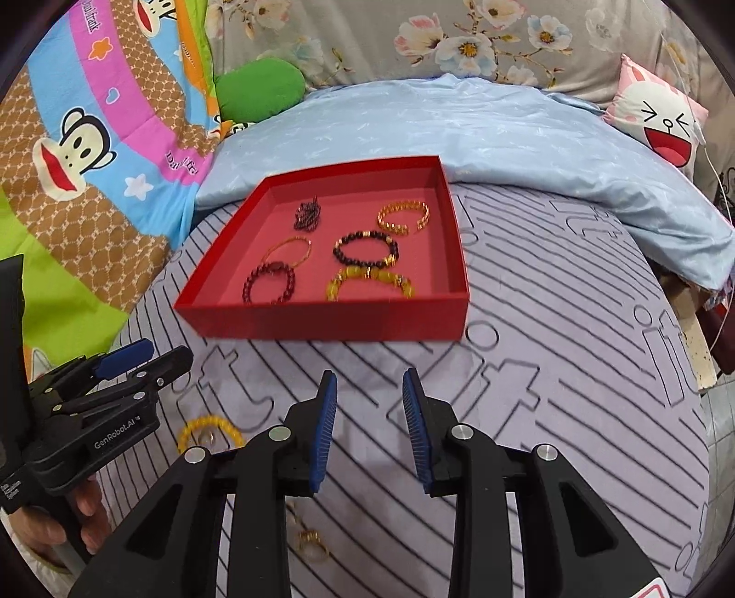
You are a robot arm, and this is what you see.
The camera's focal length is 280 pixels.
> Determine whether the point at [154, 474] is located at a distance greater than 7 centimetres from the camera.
Yes
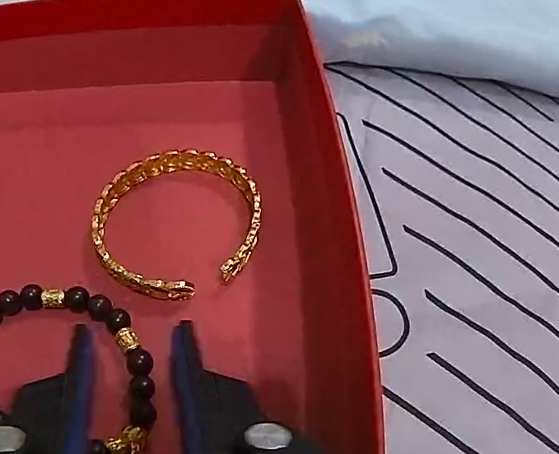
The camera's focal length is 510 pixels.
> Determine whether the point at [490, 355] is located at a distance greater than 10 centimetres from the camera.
Yes
